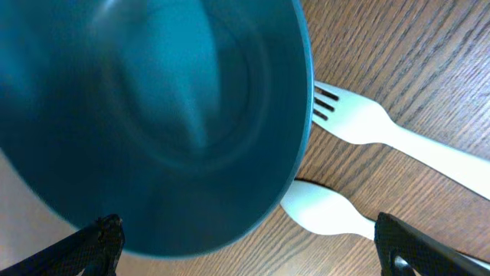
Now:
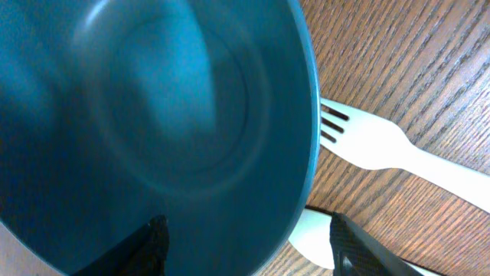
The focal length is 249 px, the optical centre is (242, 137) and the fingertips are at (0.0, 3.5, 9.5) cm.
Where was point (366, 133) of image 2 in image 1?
[354, 112]
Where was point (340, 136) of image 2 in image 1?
[331, 115]
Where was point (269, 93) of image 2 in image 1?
[269, 76]
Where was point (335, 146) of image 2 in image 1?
[327, 123]
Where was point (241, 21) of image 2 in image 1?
[245, 10]
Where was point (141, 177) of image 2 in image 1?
[151, 154]
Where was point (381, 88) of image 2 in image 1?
[367, 72]
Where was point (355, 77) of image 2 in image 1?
[345, 62]
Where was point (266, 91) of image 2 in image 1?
[266, 74]
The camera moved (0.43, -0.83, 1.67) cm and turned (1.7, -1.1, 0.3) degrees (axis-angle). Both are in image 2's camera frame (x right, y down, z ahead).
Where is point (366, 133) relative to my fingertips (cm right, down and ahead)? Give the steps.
In image 1: (354, 112)
Lens distortion: small
With the camera's turn undone = (354, 112) rotated by (-1.7, 1.1, -0.3) degrees = (359, 119)
Disparity in y = 119 - 133 = -14 px
Pixels from centre = 119 - 137 = -18 px
Depth = (focal length · move down - pixels from centre · move ahead) / disparity = (249 · (-0.83) - (-18) · 1.67) / (-14) = (-206.67 - (-30.06)) / (-14) = -176.61 / (-14) = 12.6 cm
Right of the camera = (x - centre x) · depth / focal length = (366 - 242) · 12.6 / 249 = 6.3 cm
Down from the camera = (y - centre y) · depth / focal length = (133 - 137) · 12.6 / 249 = -0.2 cm
From the fingertips = (right, down, depth) - fingertips = (6.3, -0.2, 12.6) - (0.0, 3.5, 9.5) = (6.3, -3.7, 3.1) cm
Would the fingertips close on that exact spot? no
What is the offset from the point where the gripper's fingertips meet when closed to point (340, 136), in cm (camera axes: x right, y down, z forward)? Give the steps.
In image 1: (331, 115)
Lens distortion: small
With the camera's turn undone = (331, 115) rotated by (-1.7, 1.1, -0.3) degrees = (336, 122)
Disparity in y = 122 - 136 = -14 px
Pixels from centre = 122 - 137 = -15 px
Depth = (focal length · move down - pixels from centre · move ahead) / disparity = (249 · (-0.83) - (-15) · 1.67) / (-14) = (-206.67 - (-25.05)) / (-14) = -181.62 / (-14) = 13.0 cm
Right of the camera = (x - centre x) · depth / focal length = (340 - 242) · 13.0 / 249 = 5.1 cm
Down from the camera = (y - centre y) · depth / focal length = (136 - 137) · 13.0 / 249 = -0.1 cm
From the fingertips = (right, down, depth) - fingertips = (5.1, -0.1, 13.0) - (0.0, 3.5, 9.5) = (5.1, -3.6, 3.5) cm
Would the fingertips close on that exact spot? no
